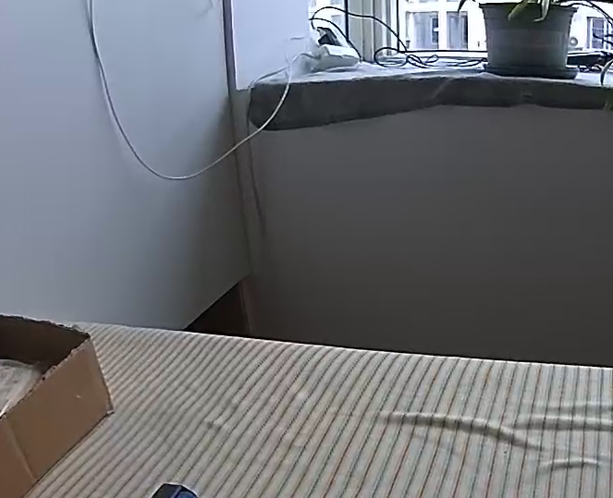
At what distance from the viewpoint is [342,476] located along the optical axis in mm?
320

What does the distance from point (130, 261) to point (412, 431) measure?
48.2cm

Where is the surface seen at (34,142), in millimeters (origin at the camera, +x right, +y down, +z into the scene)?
(-294, -119, 555)

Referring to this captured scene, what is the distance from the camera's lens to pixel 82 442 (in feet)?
1.252

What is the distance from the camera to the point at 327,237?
2.942ft

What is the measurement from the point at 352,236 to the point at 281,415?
517 millimetres

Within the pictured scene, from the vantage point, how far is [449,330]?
851mm

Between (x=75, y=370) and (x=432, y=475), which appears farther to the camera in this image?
(x=75, y=370)

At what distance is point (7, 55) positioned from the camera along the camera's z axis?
503mm

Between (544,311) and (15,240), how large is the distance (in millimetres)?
699

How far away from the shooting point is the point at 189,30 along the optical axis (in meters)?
0.774

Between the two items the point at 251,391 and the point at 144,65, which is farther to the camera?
the point at 144,65

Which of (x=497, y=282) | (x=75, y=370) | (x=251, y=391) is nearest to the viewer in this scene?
(x=75, y=370)

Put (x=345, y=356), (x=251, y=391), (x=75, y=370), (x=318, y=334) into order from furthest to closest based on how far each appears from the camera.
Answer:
1. (x=318, y=334)
2. (x=345, y=356)
3. (x=251, y=391)
4. (x=75, y=370)

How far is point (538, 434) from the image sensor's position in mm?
325

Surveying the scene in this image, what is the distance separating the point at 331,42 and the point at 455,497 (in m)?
1.045

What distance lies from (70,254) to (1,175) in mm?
136

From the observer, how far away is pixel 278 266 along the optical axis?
0.962 meters

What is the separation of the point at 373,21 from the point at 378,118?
2.219 feet

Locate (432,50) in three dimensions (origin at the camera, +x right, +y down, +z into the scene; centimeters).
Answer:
(31.7, -54.8, 146.5)

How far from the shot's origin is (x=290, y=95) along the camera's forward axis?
33.35 inches

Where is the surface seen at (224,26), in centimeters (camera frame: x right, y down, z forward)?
(-14.2, -35.0, 84.9)

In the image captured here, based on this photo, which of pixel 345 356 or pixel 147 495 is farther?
pixel 345 356
